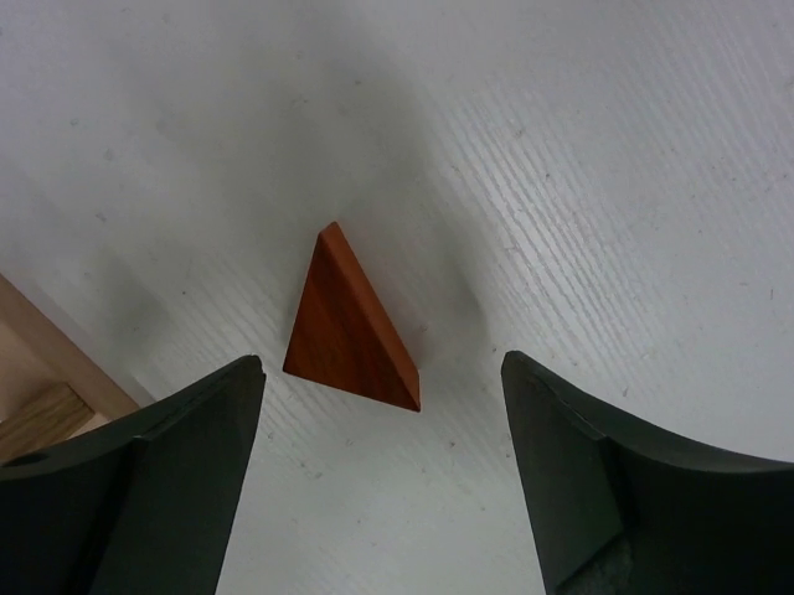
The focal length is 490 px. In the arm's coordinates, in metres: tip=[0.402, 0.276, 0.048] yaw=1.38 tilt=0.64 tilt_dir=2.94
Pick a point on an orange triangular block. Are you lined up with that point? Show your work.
Orange triangular block: at (345, 346)
Going straight down, the gripper lands at: (382, 364)
Error right in the picture ~ -0.010 m
Error up in the picture ~ 0.009 m
Picture right, in the arm's axes = (cos(yaw), sin(yaw)) = (cos(1.38), sin(1.38)) = (0.190, 0.982)
Picture up, in the arm's axes = (-sin(yaw), cos(yaw)) = (-0.982, 0.190)
Move = error right * picture right + error up * picture up = -0.010 * (0.190, 0.982) + 0.009 * (-0.982, 0.190) = (-0.011, -0.008) m
Target = tip + move = (0.402, 0.276) + (-0.011, -0.008) = (0.391, 0.268) m
Distance to move = sqrt((-0.011)**2 + (-0.008)**2) = 0.014 m
Lined up (within 0.02 m)? 0.014 < 0.02, so yes
